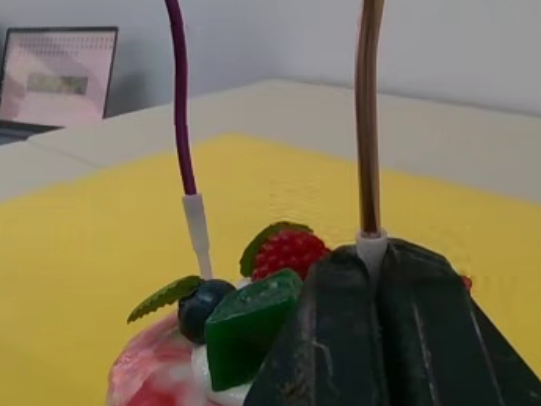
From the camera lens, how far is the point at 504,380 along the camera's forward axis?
65mm

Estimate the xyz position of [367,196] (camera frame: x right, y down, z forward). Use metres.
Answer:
(0.015, -0.001, 0.098)

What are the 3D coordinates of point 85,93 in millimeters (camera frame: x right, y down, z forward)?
(-368, -216, 1259)

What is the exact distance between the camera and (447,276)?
0.271 ft

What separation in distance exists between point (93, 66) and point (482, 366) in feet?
4.163

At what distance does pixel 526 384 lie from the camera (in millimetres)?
65

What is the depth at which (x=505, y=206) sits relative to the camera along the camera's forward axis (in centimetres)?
41.7

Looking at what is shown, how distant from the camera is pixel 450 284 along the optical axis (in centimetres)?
8.1

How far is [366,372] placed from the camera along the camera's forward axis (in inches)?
2.54

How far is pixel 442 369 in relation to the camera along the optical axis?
6.5cm

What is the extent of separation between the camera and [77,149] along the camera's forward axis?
66.4 centimetres

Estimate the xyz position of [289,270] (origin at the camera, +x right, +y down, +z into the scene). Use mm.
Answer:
(4, 16, 143)

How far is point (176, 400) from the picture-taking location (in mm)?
133
